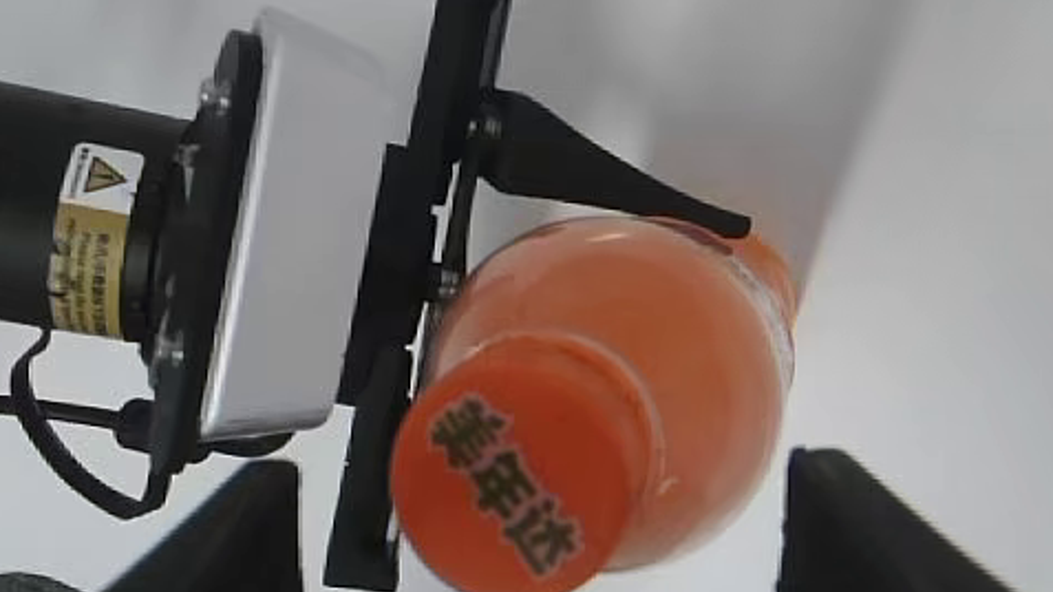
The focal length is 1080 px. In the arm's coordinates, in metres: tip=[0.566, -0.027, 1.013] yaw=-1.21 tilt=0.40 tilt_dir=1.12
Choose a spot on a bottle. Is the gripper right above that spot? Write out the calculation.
Bottle: at (590, 429)
Going straight down, the gripper lands at: (549, 532)
Error right in the picture ≈ 0.004 m
Error up in the picture ≈ 0.011 m
Picture right, in the arm's axes = (cos(yaw), sin(yaw)) = (cos(-1.21), sin(-1.21)) = (0.353, -0.936)
Picture up, in the arm's axes = (-sin(yaw), cos(yaw)) = (0.936, 0.353)
Move = error right · picture right + error up · picture up = 0.004 · (0.353, -0.936) + 0.011 · (0.936, 0.353) = (0.012, 0.000) m
New position = tip + move = (0.566, -0.027) + (0.012, 0.000) = (0.578, -0.027) m
Distance to move = √(0.012² + 0.000²) = 0.012 m
Lined up (within 0.02 m)? 0.012 < 0.02, so yes
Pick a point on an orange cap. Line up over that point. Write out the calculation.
Orange cap: at (522, 451)
Going straight down, the gripper lands at: (549, 532)
Error right in the picture ≈ -0.003 m
Error up in the picture ≈ 0.009 m
Picture right, in the arm's axes = (cos(yaw), sin(yaw)) = (cos(-1.21), sin(-1.21)) = (0.353, -0.936)
Picture up, in the arm's axes = (-sin(yaw), cos(yaw)) = (0.936, 0.353)
Move = error right · picture right + error up · picture up = -0.003 · (0.353, -0.936) + 0.009 · (0.936, 0.353) = (0.007, 0.006) m
New position = tip + move = (0.566, -0.027) + (0.007, 0.006) = (0.573, -0.021) m
Distance to move = √(0.007² + 0.006²) = 0.009 m
Lined up before moving (within 0.02 m)? 0.009 < 0.02, so yes
